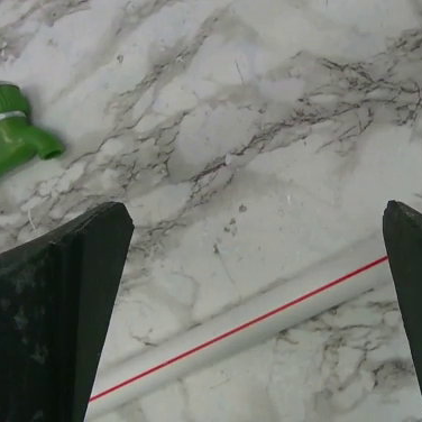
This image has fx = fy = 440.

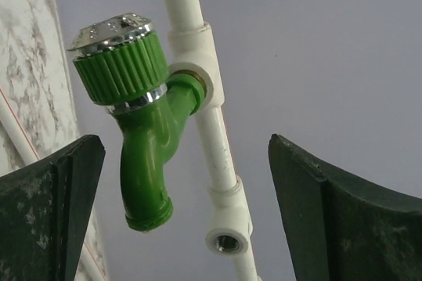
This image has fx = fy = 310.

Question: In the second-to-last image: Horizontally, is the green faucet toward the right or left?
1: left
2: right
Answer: 1

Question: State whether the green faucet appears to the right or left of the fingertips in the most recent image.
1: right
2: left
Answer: 2

